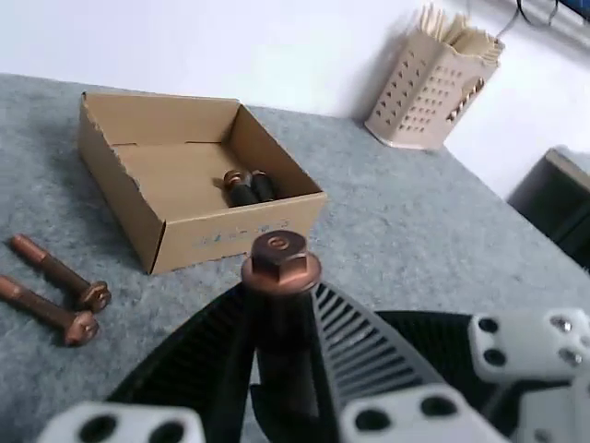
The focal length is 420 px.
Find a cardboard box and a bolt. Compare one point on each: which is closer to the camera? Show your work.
Cardboard box: pixel (235, 238), depth ~ 30.2 cm
Bolt: pixel (281, 263), depth ~ 10.0 cm
Compare the depths: 10.0 < 30.2
Answer: bolt
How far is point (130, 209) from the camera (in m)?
0.29
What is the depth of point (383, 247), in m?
0.42
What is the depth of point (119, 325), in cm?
24.5
